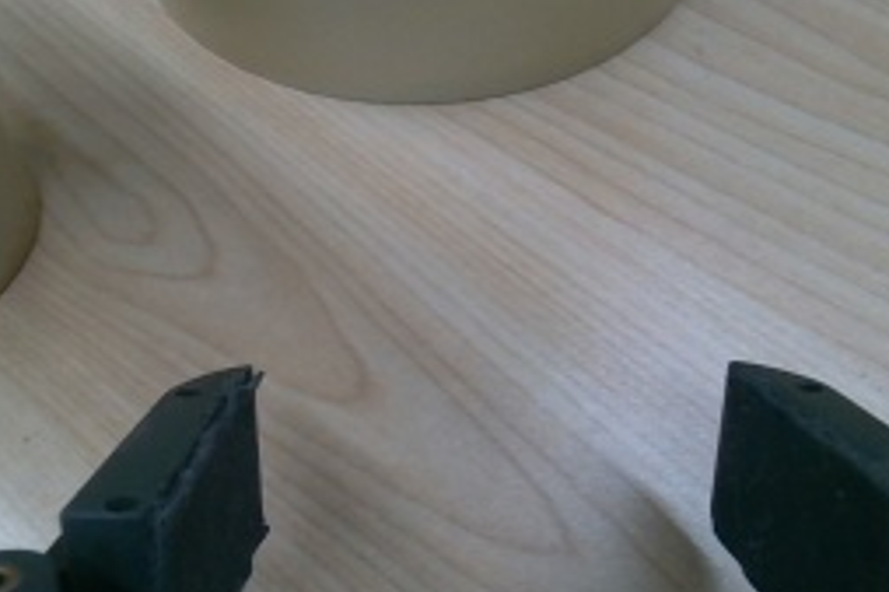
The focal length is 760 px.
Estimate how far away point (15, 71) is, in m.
0.16
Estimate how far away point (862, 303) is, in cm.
12.9
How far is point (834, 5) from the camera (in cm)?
16.4
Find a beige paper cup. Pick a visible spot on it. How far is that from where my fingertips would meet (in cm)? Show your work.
Where the fingertips would meet: pixel (482, 405), depth: about 11.2 cm
Beige paper cup: pixel (376, 19), depth: about 13.3 cm
Forward = object depth - fingertip depth = 13.3 - 11.2 = 2.1 cm
Right of the fingertips: about -1.7 cm
Down from the fingertips: about -6.6 cm
Distance = sqrt(forward^2 + right^2 + down^2) = sqrt(2.1^2 + (-1.7)^2 + (-6.6)^2) = 7.1 cm
